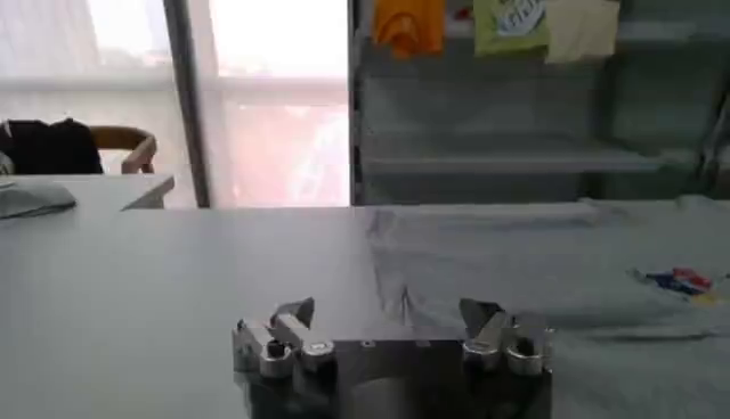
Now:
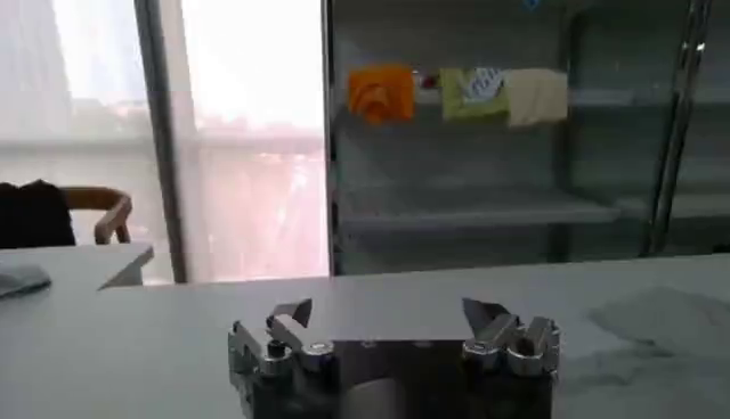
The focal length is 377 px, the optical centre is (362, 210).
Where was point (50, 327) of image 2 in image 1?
[75, 240]
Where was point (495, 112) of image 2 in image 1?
[533, 46]
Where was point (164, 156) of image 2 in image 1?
[187, 97]
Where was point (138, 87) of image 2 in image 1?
[159, 23]
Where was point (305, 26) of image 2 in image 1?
out of view
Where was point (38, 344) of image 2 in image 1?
[64, 254]
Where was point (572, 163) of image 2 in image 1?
[612, 110]
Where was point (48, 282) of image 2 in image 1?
[73, 203]
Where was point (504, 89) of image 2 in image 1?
[545, 20]
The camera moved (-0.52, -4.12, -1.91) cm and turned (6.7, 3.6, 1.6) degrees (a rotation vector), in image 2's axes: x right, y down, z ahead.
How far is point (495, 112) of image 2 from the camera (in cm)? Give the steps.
Same point in image 1: (533, 46)
Lens distortion: small
Without the rotation = (533, 46) rotated by (-6.7, -3.6, -1.6) degrees = (495, 95)
Shift in y = 95 - 112 = -17 px
Pixels from centre = 95 - 210 = -115 px
Depth = (focal length * move down - pixels from centre * move ahead) / shift = (377 * (-4.12) - (-115) * (-1.91)) / (-17) = (-1553.24 - 219.65) / (-17) = -1772.89 / (-17) = 104.3 cm
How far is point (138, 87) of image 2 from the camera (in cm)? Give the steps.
Same point in image 1: (159, 23)
Lens distortion: small
Without the rotation = (159, 23) rotated by (-6.7, -3.6, -1.6) degrees = (134, 75)
Shift in y = 75 - 87 = -12 px
Pixels from centre = 75 - 210 = -135 px
Depth = (focal length * move down - pixels from centre * move ahead) / shift = (377 * (-4.12) - (-135) * (-1.91)) / (-12) = (-1553.24 - 257.85) / (-12) = -1811.09 / (-12) = 150.9 cm
